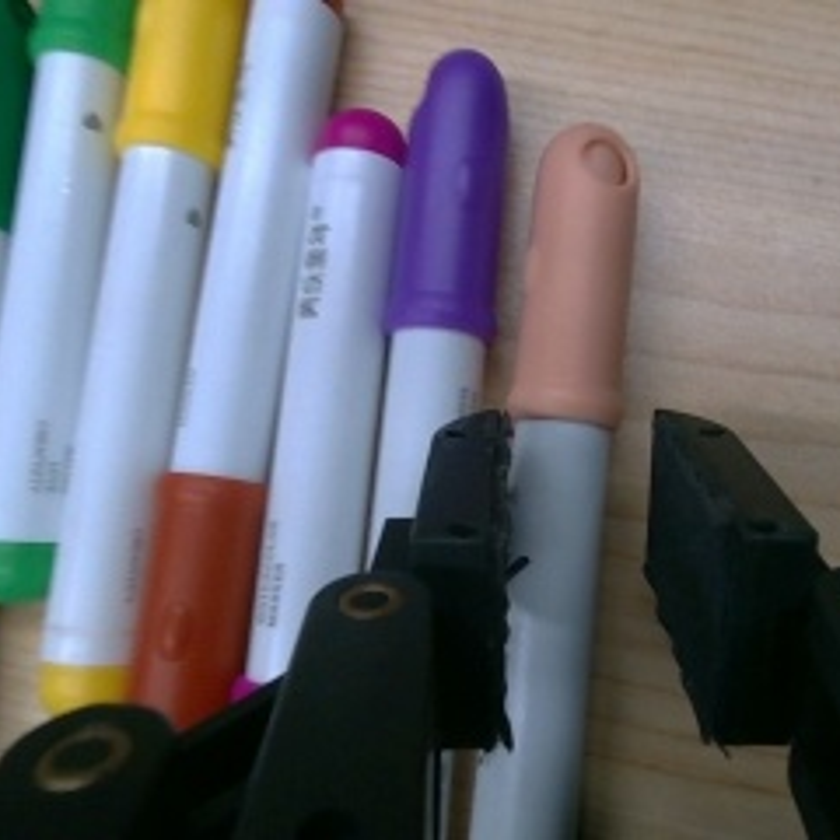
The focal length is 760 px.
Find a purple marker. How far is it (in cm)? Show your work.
Pixel: (449, 194)
Edges: (386, 301), (491, 310)
Size in the image = √((491 - 386)² + (310 - 301)²) = 105 px
True size ≈ 1.6 cm
Distance = focal length × true size / size in the image = 760 × 1.6 / 105 = 11.6 cm
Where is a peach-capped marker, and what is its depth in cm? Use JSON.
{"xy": [572, 246], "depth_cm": 10.9}
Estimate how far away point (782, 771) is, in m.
0.113
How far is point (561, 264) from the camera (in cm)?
10.9
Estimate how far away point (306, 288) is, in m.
0.117
